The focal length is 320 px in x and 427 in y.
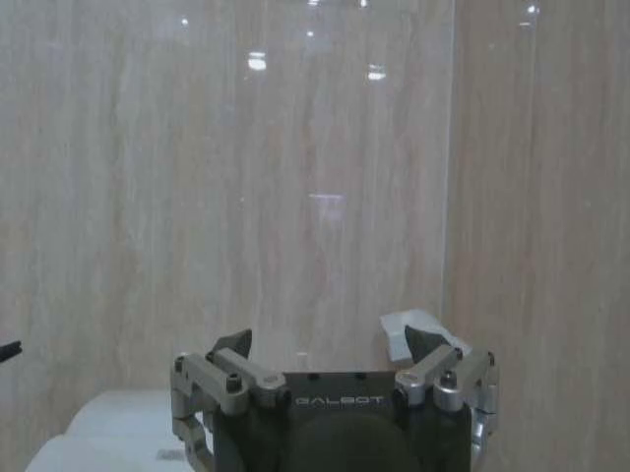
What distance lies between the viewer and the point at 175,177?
667mm

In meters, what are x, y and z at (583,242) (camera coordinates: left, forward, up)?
(-0.294, 0.346, -0.002)

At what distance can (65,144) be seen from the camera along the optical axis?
2.158ft

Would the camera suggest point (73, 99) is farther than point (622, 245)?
Yes

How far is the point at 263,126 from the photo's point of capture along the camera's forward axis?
26.81 inches

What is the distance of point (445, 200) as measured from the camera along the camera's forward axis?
68.8 cm

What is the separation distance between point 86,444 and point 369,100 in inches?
27.49

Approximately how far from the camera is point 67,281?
2.135ft

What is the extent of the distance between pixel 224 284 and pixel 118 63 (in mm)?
417

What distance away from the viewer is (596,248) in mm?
331

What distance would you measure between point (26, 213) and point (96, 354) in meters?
0.262

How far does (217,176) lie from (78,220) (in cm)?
29.3

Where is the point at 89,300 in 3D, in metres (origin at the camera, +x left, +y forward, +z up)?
(0.471, 0.652, -0.094)

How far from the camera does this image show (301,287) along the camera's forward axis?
2.215ft

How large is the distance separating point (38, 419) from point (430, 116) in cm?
95.2

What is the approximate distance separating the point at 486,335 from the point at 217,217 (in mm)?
532

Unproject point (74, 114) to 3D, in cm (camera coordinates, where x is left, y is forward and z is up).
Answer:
(50.7, 66.0, 19.6)

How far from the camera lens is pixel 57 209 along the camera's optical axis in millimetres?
653

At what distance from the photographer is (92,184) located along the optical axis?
65.8 cm

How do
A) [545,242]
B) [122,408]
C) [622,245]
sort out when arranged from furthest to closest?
[122,408] > [545,242] > [622,245]

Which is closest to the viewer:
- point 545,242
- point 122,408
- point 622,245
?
point 622,245

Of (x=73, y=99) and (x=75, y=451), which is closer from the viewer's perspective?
(x=75, y=451)
